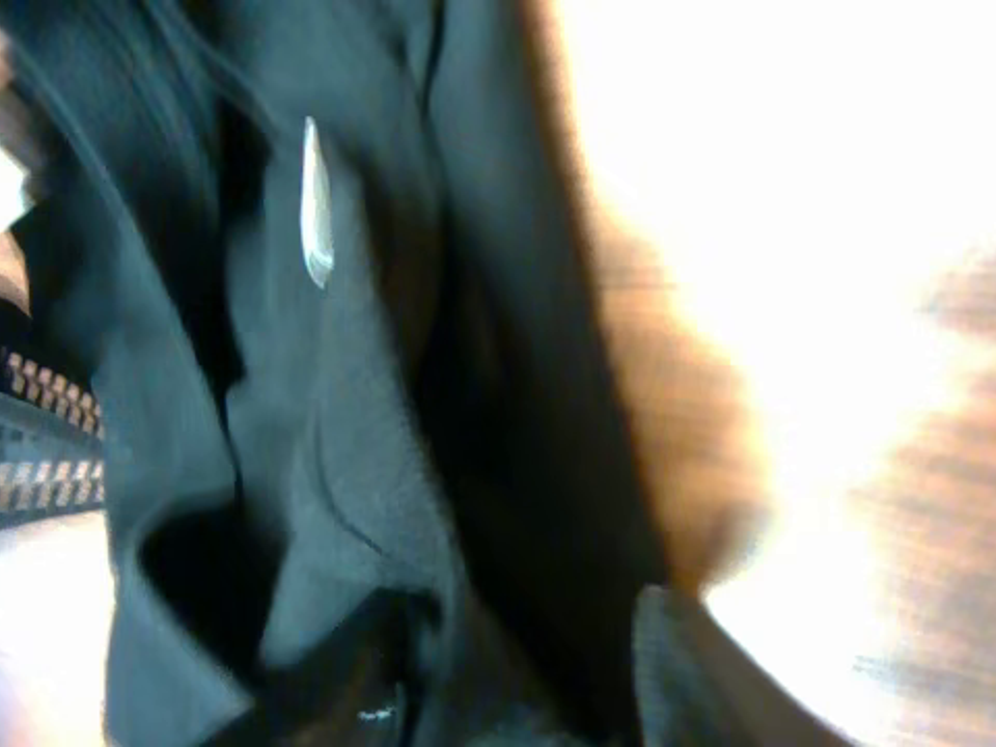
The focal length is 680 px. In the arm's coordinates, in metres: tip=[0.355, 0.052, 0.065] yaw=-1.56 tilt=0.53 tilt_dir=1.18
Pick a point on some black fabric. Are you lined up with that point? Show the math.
Black fabric: at (380, 631)
Where the gripper would land: (676, 456)
Gap right in the image ≈ -0.007 m
Gap up in the image ≈ 0.009 m (measured parallel to the ground, though from here the point appears below the landing spot)
Image right, in the arm's axes = (cos(yaw), sin(yaw)) = (cos(-1.56), sin(-1.56)) = (0.011, -1.000)
Image up, in the arm's axes = (-sin(yaw), cos(yaw)) = (1.000, 0.011)
Move = gap right · image right + gap up · image up = -0.007 · (0.011, -1.000) + 0.009 · (1.000, 0.011) = (0.009, 0.007) m
Goal = tip + move = (0.355, 0.052) + (0.009, 0.007) = (0.364, 0.059) m
Length of the move = √(0.009² + 0.007²) = 0.011 m
Lined up (within 0.02 m)? 0.011 < 0.02, so yes
